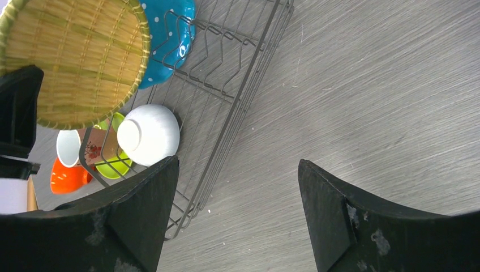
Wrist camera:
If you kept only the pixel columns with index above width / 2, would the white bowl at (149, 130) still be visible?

no

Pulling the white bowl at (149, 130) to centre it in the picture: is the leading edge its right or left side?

right

